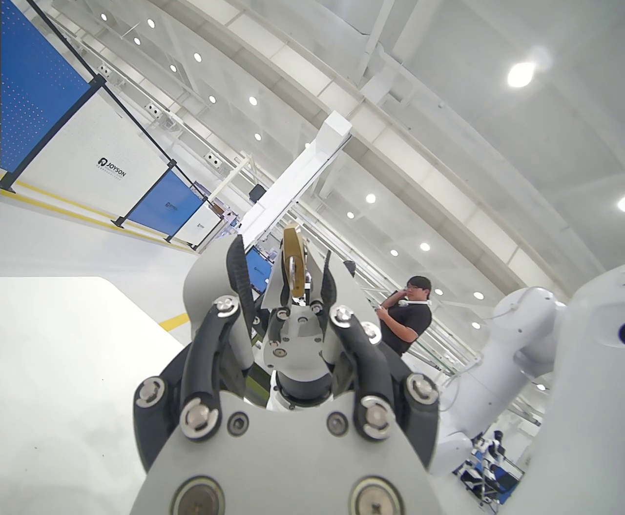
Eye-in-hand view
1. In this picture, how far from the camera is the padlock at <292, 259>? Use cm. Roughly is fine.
Roughly 17 cm.
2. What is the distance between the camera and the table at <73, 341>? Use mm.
Close to 351 mm.
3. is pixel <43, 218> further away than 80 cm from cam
Yep.
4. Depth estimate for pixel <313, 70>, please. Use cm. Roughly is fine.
Depth: 533 cm.
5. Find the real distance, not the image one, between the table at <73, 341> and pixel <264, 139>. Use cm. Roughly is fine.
Straight line: 761 cm.
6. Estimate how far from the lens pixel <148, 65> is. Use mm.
I'd estimate 6492 mm.
